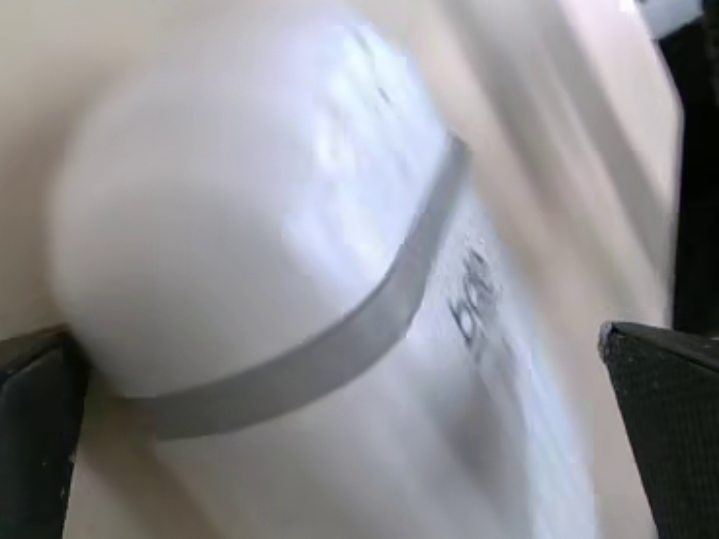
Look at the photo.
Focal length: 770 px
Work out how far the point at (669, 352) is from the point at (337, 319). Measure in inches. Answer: approximately 1.5 inches
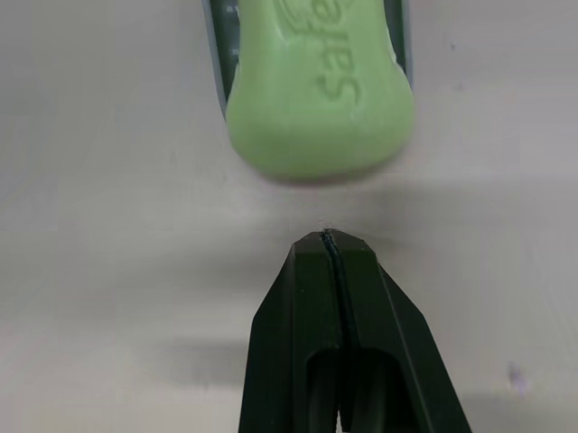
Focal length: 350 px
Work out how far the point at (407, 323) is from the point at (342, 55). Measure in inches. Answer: approximately 2.3 inches
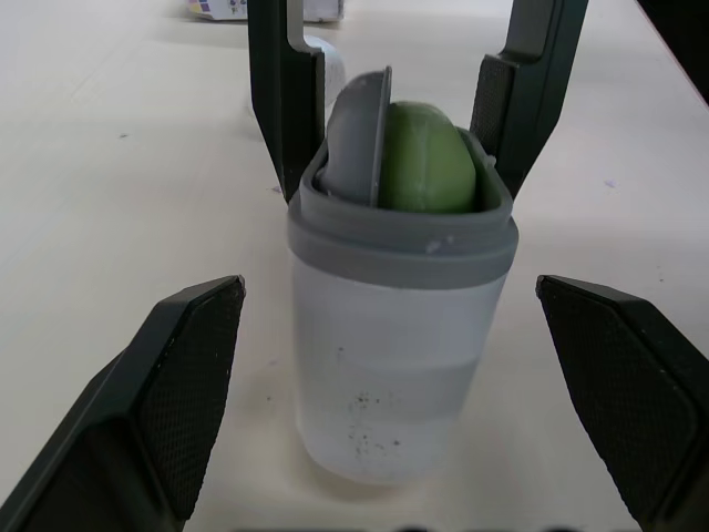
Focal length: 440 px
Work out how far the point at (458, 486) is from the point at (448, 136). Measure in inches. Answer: approximately 3.0 inches
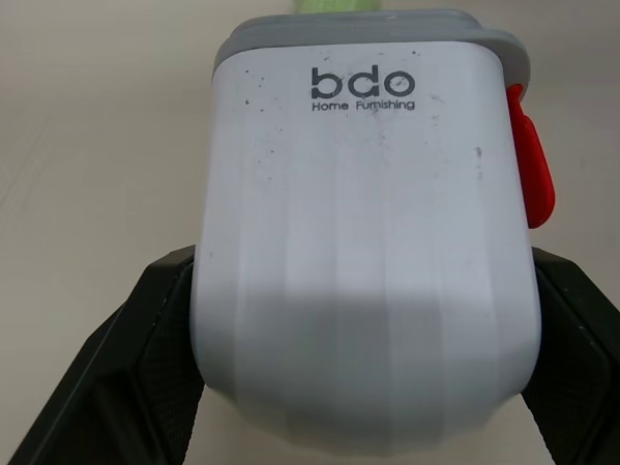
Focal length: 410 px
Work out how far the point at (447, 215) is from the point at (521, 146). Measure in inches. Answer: approximately 1.3 inches
